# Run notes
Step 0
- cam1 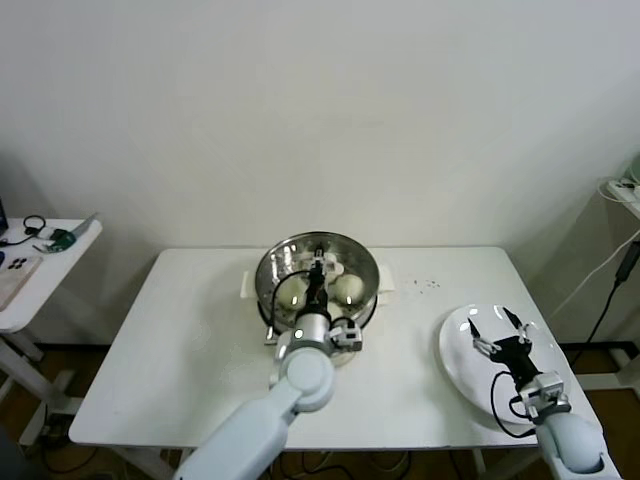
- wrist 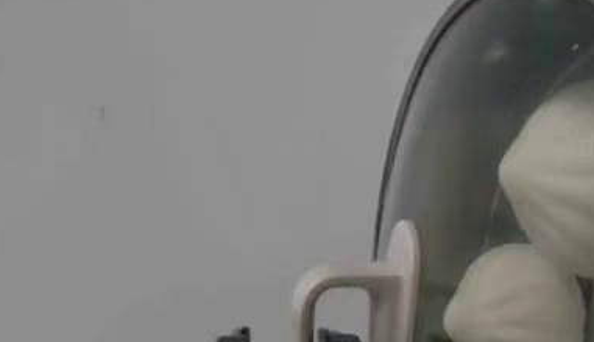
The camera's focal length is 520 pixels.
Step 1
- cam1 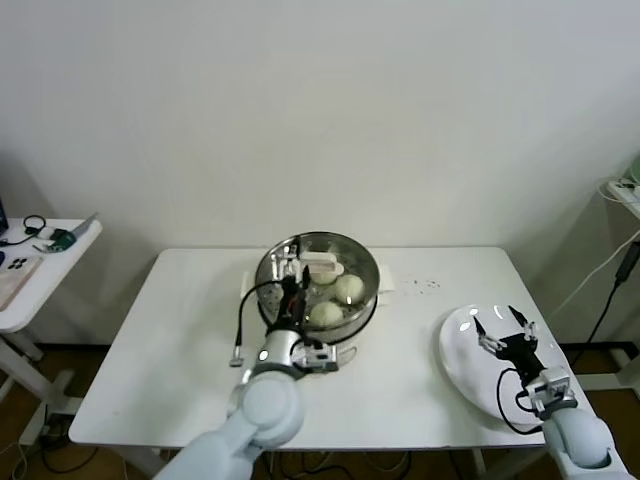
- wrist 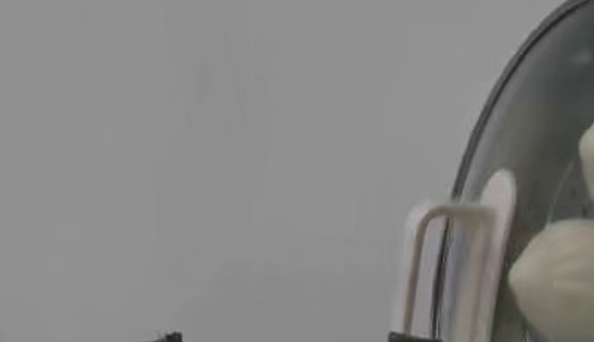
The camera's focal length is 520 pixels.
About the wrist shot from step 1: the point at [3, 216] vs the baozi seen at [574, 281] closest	the baozi seen at [574, 281]
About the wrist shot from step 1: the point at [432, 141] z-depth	575 millimeters
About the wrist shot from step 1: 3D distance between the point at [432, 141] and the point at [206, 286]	293 millimeters
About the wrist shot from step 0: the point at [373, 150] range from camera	513 millimeters
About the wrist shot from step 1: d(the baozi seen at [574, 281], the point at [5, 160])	563 millimeters
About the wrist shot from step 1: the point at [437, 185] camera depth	569 millimeters
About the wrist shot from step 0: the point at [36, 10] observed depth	501 millimeters
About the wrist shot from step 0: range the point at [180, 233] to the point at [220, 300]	78 millimeters
